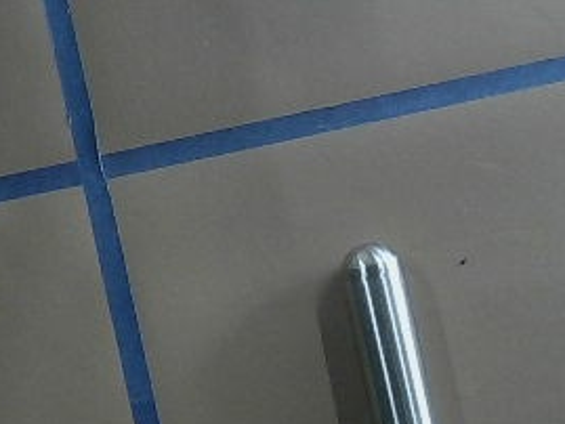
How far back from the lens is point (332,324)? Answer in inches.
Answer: 15.1
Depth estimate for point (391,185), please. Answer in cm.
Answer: 38.6
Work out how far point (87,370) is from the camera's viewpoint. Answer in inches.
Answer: 15.1
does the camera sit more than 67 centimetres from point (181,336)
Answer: nope
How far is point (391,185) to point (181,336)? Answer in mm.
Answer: 102
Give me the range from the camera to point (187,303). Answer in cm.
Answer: 38.5
